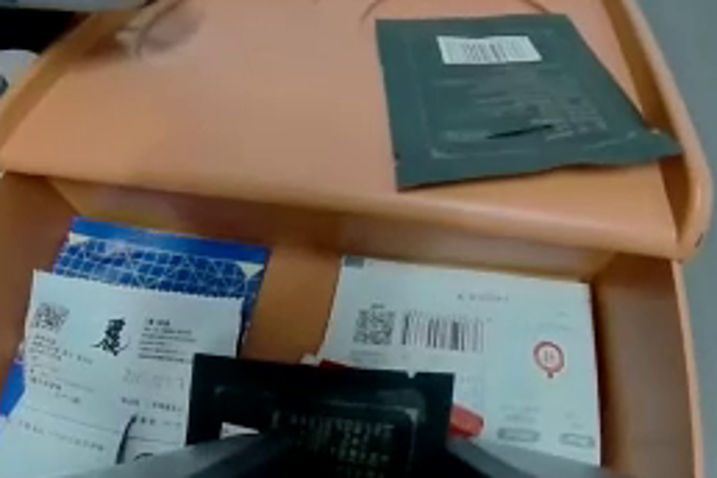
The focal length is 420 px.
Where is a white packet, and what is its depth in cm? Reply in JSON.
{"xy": [465, 354], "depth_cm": 13.7}
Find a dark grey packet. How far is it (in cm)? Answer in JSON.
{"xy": [515, 98], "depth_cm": 12.3}
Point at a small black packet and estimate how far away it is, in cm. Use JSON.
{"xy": [354, 476], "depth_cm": 9.8}
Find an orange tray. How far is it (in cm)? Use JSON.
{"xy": [240, 76], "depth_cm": 14.0}
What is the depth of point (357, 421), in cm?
10.2
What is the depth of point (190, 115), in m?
0.130
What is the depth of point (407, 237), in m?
0.146
